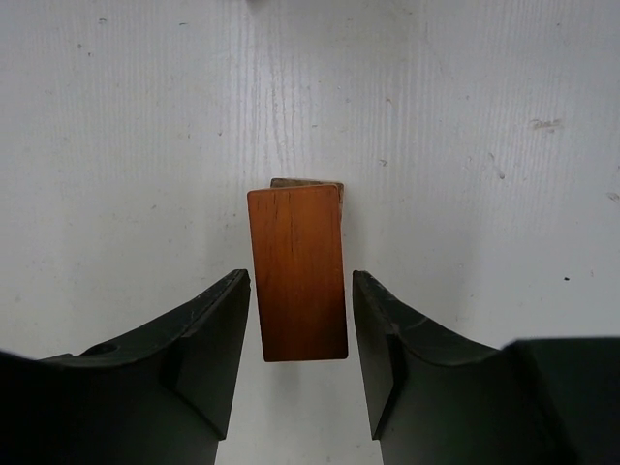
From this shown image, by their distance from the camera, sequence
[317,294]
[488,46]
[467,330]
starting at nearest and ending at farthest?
1. [317,294]
2. [488,46]
3. [467,330]

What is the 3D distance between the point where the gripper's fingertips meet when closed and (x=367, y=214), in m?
0.075

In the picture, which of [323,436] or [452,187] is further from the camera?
[323,436]

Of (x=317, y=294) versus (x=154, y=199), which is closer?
(x=317, y=294)

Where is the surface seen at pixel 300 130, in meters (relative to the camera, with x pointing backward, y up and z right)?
(-0.204, 0.058, -0.006)

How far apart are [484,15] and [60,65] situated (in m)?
0.228

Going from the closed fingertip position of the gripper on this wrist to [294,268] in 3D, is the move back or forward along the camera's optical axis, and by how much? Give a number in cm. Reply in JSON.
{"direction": "back", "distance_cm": 2.5}

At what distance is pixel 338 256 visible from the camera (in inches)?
4.85

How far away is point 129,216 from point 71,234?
3.8 centimetres

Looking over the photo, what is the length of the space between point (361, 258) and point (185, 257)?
10.1 centimetres

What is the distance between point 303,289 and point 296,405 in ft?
0.436

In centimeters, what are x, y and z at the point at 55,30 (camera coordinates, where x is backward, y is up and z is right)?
(-20.4, 11.3, -14.0)

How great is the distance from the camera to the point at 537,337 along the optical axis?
21.3cm

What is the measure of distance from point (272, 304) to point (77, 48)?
187 mm

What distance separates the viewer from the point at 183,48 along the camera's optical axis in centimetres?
20.2

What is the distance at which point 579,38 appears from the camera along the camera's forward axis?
0.622ft

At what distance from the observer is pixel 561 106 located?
0.195 metres

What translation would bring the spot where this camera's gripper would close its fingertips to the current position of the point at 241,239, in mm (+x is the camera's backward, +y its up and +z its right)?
(-66, 15, -34)

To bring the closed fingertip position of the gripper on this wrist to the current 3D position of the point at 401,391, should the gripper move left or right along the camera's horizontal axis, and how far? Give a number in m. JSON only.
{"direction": "right", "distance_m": 0.022}

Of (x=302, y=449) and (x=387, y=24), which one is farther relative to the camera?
(x=302, y=449)

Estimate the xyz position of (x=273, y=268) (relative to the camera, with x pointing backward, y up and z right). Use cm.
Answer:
(-12.6, -1.0, -1.3)

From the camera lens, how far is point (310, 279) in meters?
0.125

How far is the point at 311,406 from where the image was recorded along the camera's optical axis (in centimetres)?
22.8

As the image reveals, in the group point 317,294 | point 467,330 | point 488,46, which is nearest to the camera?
point 317,294

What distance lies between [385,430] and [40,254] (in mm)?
228

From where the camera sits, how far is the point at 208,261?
0.716ft

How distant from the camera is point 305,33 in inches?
7.75
